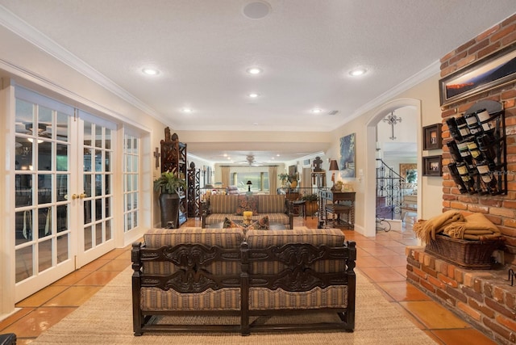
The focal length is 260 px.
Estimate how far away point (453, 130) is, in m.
2.43
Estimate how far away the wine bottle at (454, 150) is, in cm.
246.9
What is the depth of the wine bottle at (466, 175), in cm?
238.3
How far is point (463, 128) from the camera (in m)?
2.35
